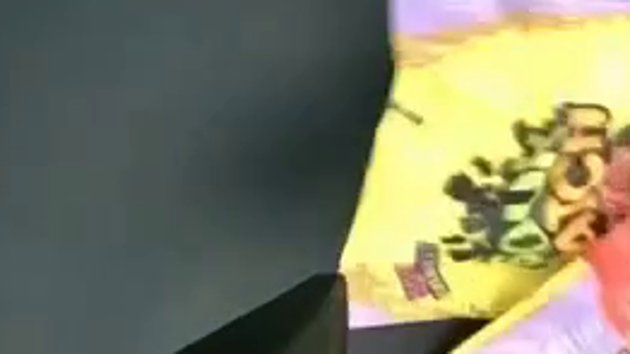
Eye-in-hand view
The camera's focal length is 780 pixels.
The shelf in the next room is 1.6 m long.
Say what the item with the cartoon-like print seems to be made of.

It seems to be made of thin, glossy plastic or foil packaging.

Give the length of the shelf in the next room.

1.6 m

Judge whether the wrappers at column 580, row 201 lies more than 5 centimeters away from the camera.

yes

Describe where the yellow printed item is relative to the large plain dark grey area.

The yellow printed item is to the right of the large dark grey area.

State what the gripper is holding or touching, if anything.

A dark, pointed shape at the bottom, possibly a gripper finger, appears to meet the corner of the yellow printed item, but it's unclear whether it is holding it.

